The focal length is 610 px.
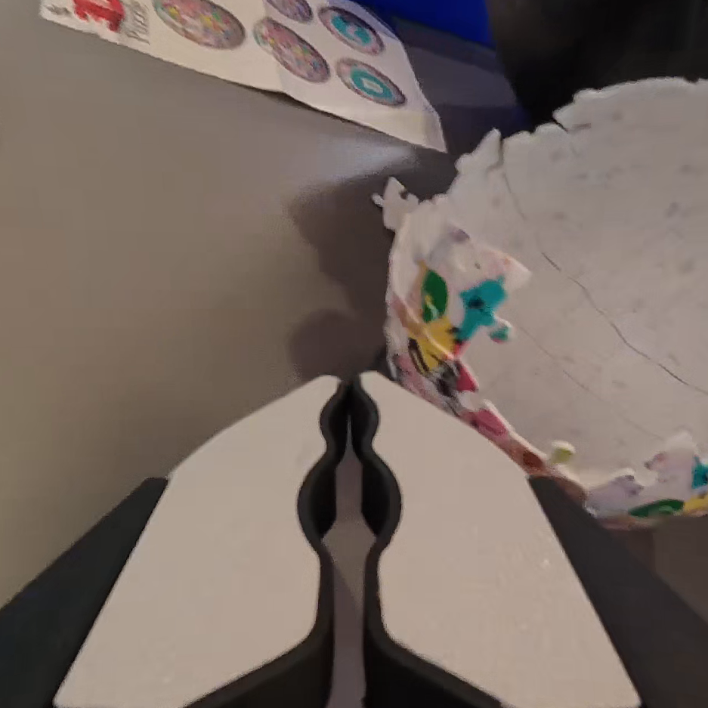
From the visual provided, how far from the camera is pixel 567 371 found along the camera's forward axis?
189 mm

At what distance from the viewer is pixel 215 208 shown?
251 mm

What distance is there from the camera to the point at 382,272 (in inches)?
10.89

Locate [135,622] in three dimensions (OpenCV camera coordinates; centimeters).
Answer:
(-2.6, 3.2, 6.9)

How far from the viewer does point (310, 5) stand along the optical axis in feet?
1.33

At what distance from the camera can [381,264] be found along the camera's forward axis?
27.9cm

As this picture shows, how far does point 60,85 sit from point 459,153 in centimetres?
21.9

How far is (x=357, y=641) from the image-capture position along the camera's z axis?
16.6cm

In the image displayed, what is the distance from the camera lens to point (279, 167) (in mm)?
288

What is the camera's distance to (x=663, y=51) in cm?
32.0

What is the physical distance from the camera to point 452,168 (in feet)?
1.20

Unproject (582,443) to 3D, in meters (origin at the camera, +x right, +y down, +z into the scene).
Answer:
(0.066, 0.027, 0.173)

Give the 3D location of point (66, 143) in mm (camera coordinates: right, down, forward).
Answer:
(-105, -75, 235)
